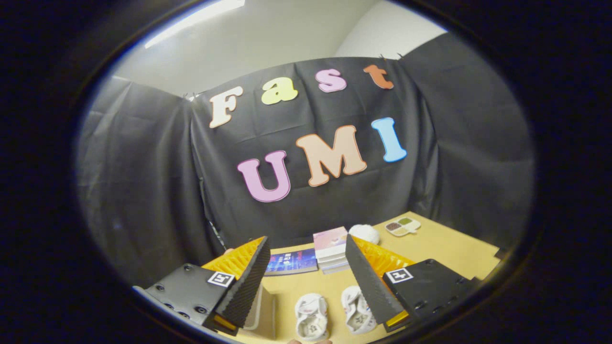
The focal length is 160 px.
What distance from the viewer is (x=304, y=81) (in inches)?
34.01

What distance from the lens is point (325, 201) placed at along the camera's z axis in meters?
0.89

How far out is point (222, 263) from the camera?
0.08 meters

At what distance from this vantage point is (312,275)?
0.49m

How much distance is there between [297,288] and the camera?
0.42m

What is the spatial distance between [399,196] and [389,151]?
1.059 feet

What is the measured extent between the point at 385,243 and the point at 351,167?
0.51m

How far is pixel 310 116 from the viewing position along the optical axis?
866mm

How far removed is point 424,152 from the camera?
0.82 meters

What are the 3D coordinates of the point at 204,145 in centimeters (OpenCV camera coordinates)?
(-70.2, -24.9, 86.0)

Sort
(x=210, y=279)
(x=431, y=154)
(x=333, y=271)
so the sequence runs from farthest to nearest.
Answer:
(x=431, y=154)
(x=333, y=271)
(x=210, y=279)

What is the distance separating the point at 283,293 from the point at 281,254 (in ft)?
0.86

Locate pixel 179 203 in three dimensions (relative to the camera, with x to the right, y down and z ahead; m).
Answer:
(-0.783, 0.179, 0.693)

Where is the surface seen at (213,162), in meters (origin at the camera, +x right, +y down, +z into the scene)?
(-0.609, -0.112, 0.868)

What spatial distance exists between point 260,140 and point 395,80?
111.0 cm

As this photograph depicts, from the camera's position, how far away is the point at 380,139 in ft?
2.85

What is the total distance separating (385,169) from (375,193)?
17.7 cm

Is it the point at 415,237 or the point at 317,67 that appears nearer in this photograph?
the point at 415,237

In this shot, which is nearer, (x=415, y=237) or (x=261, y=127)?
(x=415, y=237)

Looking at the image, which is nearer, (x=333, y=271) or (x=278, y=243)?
(x=333, y=271)

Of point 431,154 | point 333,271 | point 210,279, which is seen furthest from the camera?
point 431,154

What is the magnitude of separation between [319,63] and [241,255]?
50.74 inches

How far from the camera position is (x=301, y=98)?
86.4 centimetres
